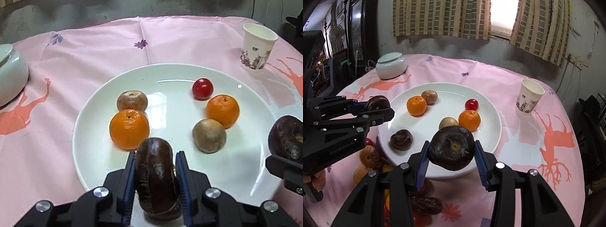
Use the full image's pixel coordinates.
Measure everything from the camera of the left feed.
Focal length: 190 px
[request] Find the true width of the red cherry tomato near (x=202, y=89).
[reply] 0.032 metres
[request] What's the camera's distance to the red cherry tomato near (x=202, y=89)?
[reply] 0.273 metres
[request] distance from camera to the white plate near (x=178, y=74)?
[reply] 0.303 metres
